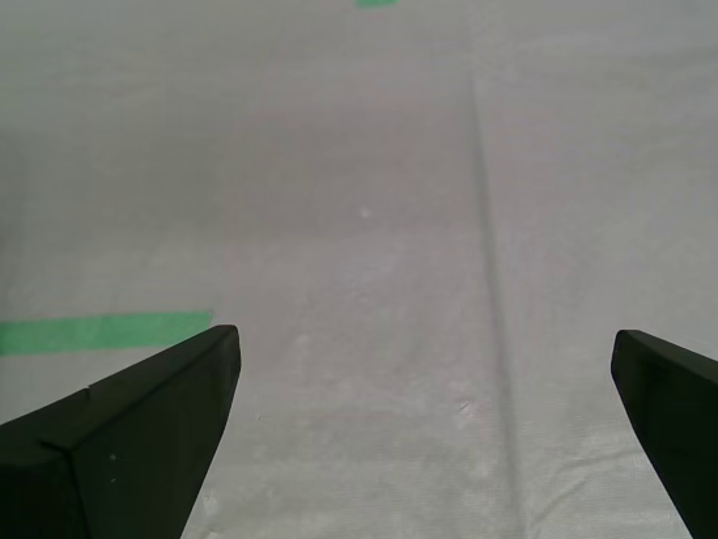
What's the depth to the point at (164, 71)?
0.321 m
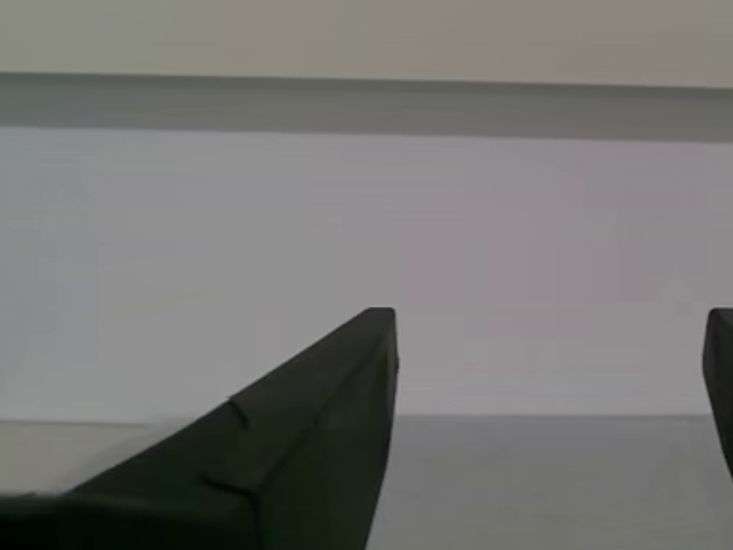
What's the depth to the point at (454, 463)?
0.572 m
